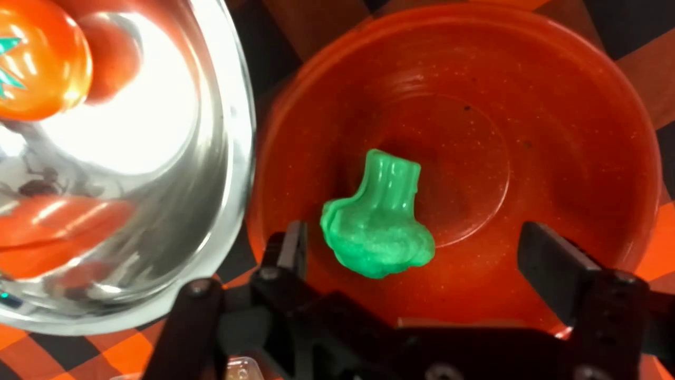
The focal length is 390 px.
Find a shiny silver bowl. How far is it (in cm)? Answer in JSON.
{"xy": [232, 131], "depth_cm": 13.3}
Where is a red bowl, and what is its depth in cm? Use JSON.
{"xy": [574, 106], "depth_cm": 15.2}
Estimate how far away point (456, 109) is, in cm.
19.2
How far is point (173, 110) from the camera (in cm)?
21.0
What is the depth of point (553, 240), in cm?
13.8
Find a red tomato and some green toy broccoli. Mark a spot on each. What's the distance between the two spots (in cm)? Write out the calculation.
Red tomato: pixel (42, 64), depth ≈ 17.2 cm
Green toy broccoli: pixel (379, 226), depth ≈ 17.5 cm
Gap in the image plane ≈ 16.6 cm
Depth gap = 17.5 − 17.2 = 0.3 cm
Straight-line distance = √(gap in the image plane² + depth gap²) = √(16.6² + 0.3²) = 16.6 cm
